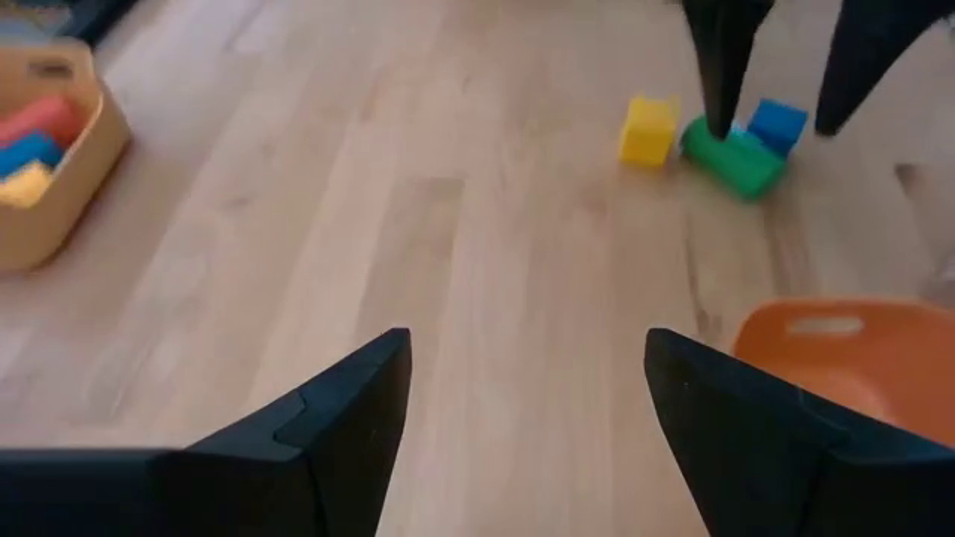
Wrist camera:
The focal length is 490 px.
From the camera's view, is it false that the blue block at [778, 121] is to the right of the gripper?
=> No
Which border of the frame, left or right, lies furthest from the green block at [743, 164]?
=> Left
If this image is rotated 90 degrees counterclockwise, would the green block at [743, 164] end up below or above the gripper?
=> Above
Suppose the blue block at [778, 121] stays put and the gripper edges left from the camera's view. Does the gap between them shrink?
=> No
